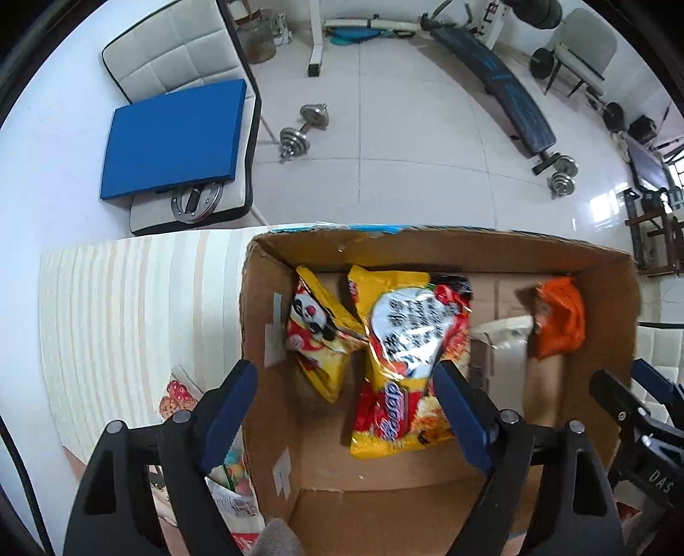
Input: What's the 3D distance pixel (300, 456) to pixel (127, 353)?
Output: 275mm
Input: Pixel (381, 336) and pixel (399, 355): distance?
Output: 21mm
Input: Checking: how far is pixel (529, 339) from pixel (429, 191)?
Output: 887mm
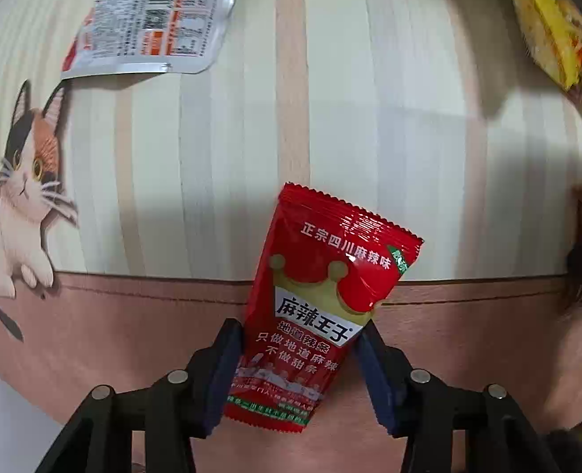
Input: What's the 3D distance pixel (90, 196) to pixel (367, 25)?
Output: 179mm
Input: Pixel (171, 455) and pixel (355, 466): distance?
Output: 202mm
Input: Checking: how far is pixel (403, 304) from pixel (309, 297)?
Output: 64mm
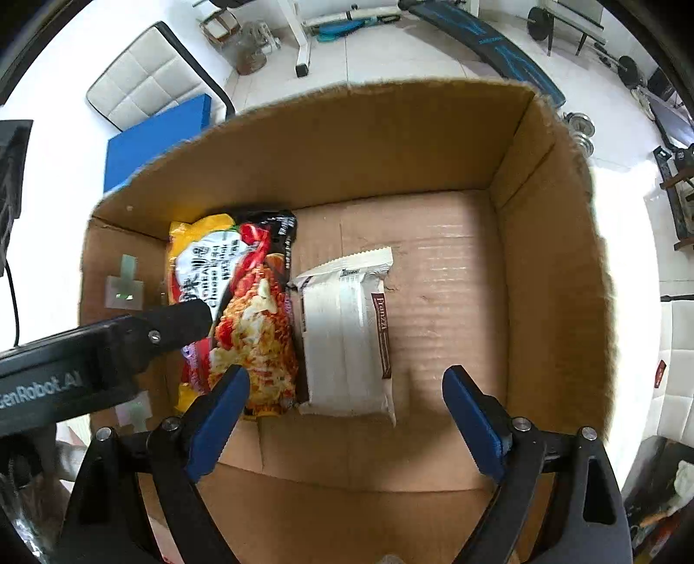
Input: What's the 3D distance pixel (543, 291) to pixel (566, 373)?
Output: 43mm
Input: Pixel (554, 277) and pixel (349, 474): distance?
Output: 193mm
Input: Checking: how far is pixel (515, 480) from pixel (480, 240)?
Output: 151mm
